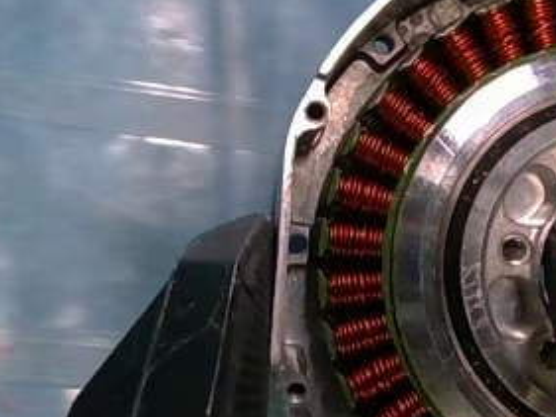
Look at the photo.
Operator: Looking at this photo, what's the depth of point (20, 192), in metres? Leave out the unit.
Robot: 0.126
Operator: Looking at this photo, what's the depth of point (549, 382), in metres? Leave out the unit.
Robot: 0.102
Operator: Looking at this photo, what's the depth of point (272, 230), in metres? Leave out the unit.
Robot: 0.104
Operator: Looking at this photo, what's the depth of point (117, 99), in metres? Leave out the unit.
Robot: 0.129
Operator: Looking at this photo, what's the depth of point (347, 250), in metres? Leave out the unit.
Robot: 0.105
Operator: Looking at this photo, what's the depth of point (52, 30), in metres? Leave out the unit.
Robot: 0.129
